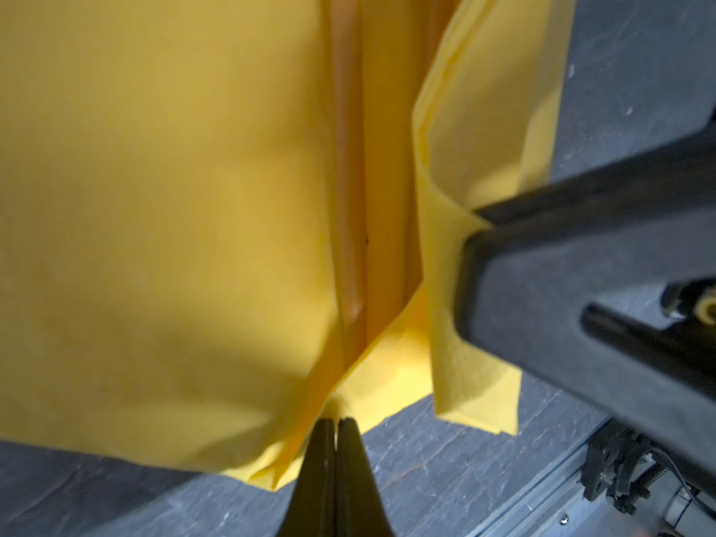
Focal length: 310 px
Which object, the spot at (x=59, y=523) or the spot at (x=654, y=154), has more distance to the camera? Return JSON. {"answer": "spot at (x=59, y=523)"}
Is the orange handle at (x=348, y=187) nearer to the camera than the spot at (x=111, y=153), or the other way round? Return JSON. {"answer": "spot at (x=111, y=153)"}
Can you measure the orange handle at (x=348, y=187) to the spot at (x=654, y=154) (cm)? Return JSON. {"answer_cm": 5.8}
